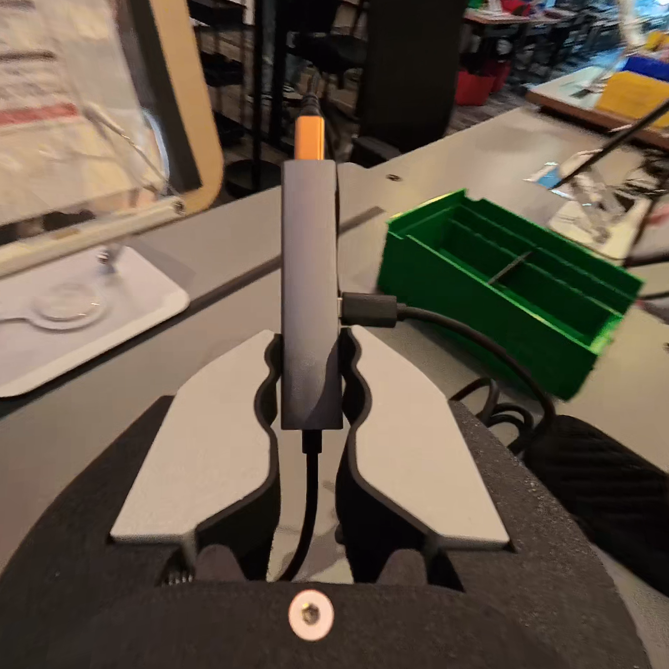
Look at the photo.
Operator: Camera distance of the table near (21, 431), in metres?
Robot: ~0.306 metres
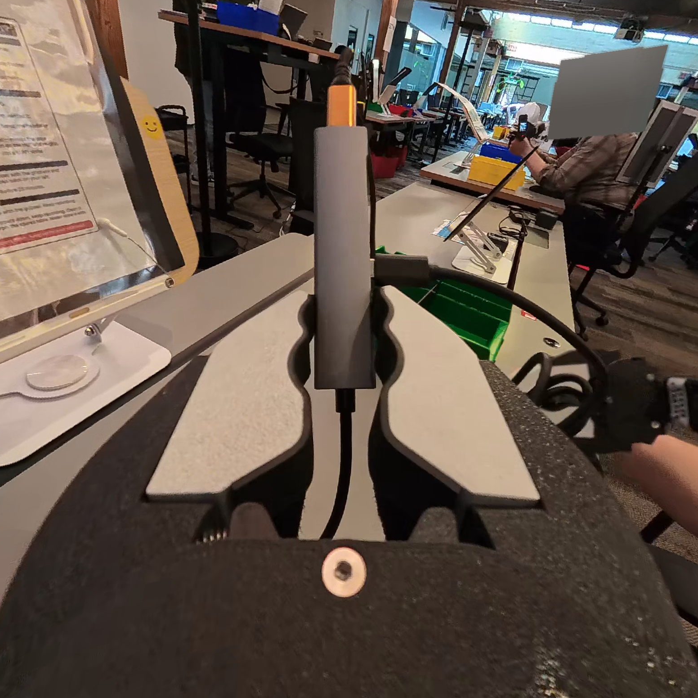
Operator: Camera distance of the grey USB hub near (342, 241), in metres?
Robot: ~0.131 metres
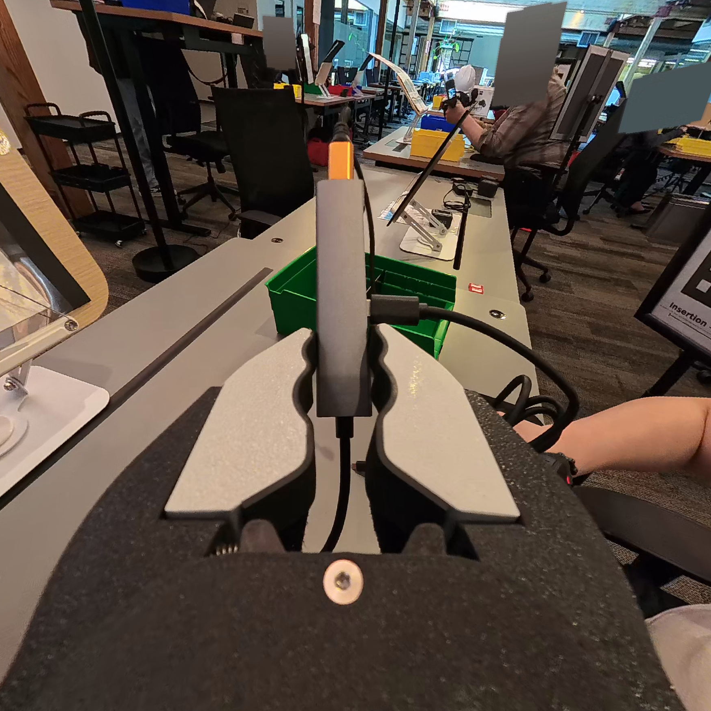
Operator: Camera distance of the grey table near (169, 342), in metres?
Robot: ~0.543 metres
